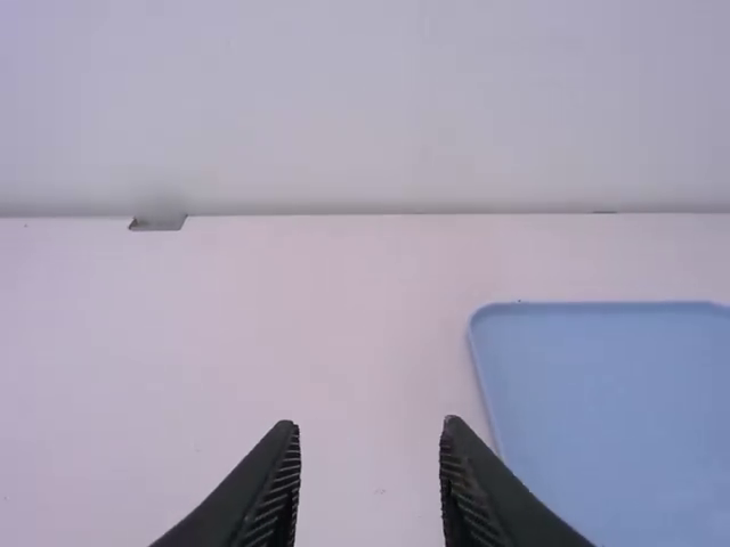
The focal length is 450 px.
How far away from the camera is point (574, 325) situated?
41.6 centimetres

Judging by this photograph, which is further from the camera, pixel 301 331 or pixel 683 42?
pixel 683 42

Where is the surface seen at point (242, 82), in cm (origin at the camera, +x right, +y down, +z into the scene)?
(-13.3, -21.1, 47.8)

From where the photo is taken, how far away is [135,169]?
0.540m

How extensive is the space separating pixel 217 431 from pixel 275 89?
0.353m

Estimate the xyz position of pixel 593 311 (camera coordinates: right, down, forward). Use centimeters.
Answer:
(22.0, 3.2, 43.0)

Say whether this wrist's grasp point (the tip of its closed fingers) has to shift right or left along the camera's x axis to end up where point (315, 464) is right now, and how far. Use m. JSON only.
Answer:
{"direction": "left", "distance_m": 0.037}

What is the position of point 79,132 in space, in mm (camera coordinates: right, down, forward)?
(-331, -168, 510)

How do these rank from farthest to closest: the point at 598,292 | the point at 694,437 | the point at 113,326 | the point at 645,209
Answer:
the point at 645,209 > the point at 598,292 > the point at 113,326 > the point at 694,437

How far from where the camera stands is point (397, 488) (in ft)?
0.994

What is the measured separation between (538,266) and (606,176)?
174 mm

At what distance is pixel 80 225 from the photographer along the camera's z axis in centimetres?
54.3

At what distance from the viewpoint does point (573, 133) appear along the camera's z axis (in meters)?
0.520

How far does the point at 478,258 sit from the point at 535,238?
0.085 m

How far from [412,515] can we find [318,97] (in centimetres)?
41.5

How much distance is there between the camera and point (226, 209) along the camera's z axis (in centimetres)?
57.9

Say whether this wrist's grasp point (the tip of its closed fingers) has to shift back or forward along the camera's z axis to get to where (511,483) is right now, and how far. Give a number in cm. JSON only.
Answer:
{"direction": "back", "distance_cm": 3.0}

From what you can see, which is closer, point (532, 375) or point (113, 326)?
point (532, 375)

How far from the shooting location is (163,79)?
0.474 m

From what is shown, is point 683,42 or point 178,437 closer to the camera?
point 178,437

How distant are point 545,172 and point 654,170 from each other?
0.447 ft

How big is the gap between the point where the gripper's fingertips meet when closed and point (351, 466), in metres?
0.241

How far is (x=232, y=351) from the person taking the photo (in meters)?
0.392

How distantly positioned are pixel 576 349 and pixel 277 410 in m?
0.262

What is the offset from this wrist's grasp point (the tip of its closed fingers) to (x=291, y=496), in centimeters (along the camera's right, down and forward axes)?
(-1.5, 0.7, -1.0)

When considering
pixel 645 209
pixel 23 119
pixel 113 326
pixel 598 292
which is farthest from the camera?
pixel 645 209

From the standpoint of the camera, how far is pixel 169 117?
1.645ft
